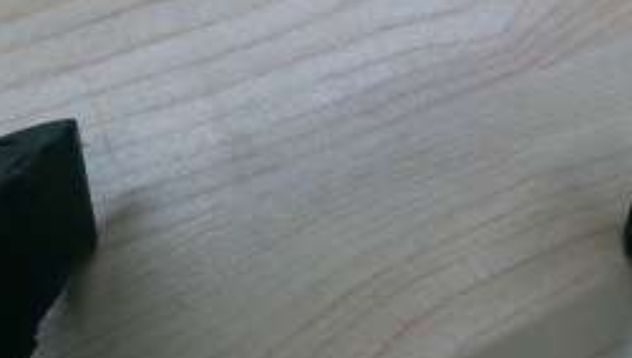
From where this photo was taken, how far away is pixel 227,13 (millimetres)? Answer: roughly 113 mm
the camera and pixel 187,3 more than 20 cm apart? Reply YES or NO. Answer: NO
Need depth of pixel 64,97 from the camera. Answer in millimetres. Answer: roughly 107 mm
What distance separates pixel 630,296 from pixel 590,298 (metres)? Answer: roughly 0.007 m
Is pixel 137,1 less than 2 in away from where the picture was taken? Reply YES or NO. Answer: NO
